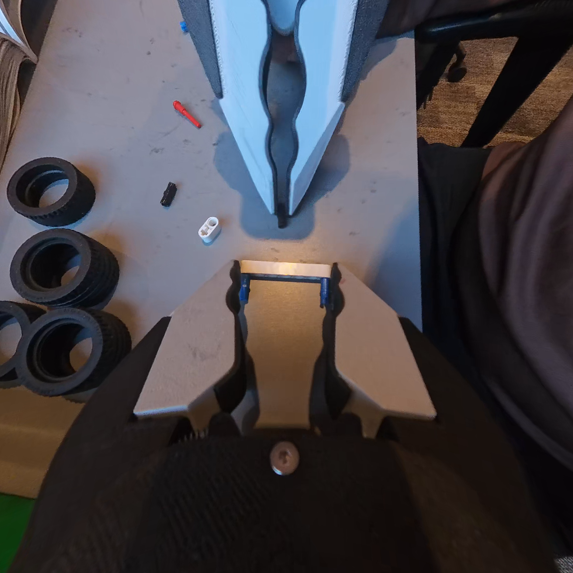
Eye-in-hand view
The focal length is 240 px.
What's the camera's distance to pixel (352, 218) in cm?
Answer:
16 cm.
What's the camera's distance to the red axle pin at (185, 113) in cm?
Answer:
18 cm.
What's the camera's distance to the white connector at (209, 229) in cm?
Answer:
15 cm.
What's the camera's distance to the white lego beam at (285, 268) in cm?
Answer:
15 cm.
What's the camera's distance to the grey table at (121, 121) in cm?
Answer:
18 cm.
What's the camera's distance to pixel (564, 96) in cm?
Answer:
106 cm.
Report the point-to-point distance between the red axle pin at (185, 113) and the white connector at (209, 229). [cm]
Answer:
10 cm.
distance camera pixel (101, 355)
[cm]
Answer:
12 cm.
